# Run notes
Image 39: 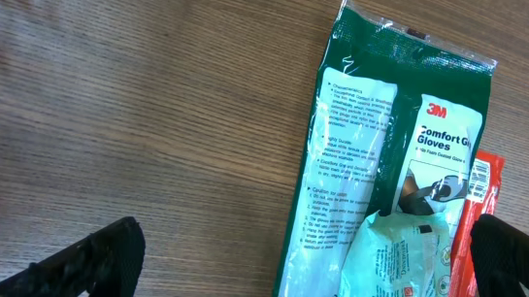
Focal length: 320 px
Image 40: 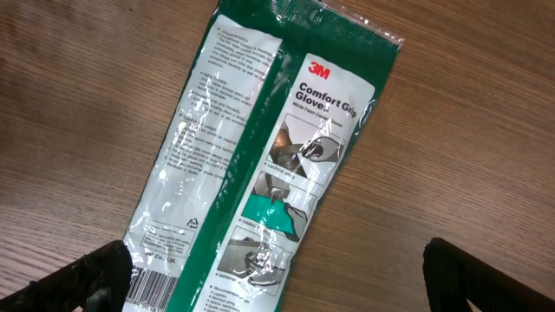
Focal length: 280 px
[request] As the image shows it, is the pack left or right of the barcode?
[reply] right
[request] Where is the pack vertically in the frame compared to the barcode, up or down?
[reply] up
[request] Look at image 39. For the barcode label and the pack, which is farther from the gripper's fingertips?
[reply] barcode label
